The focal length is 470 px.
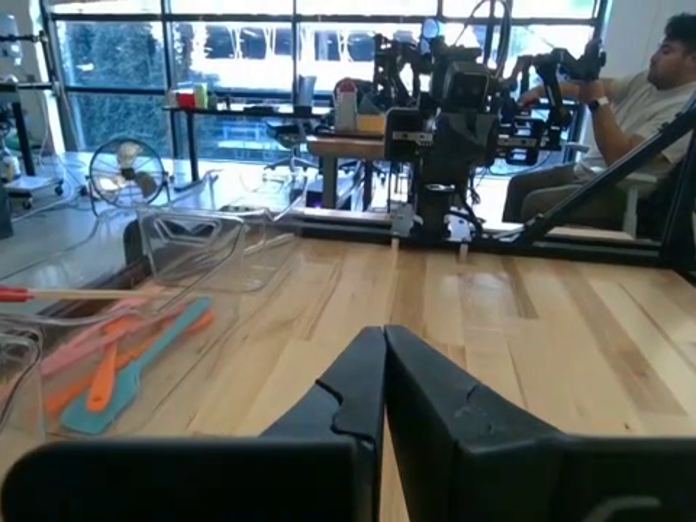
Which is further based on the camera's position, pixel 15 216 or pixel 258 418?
pixel 15 216

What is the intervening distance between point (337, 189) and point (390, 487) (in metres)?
1.97

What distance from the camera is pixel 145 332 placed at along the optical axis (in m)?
0.45

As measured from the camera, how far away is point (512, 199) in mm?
2139

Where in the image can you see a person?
[650, 102]

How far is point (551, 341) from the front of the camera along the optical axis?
1.606 feet

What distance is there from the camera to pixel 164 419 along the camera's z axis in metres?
0.36

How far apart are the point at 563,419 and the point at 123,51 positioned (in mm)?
5639

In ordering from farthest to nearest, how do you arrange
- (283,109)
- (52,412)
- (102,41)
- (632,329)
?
1. (102,41)
2. (283,109)
3. (632,329)
4. (52,412)

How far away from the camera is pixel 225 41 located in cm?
465.5

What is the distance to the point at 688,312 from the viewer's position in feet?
1.85

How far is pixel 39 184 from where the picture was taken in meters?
3.84

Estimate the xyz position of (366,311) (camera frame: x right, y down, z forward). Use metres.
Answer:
(0.020, 0.058, 0.544)

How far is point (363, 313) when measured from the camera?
1.759ft

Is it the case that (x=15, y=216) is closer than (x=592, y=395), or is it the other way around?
(x=592, y=395)

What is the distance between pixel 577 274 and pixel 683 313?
5.40 inches

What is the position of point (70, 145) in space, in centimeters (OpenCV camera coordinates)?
(-307.1, -127.3, 511.6)

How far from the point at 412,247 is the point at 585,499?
0.72 meters
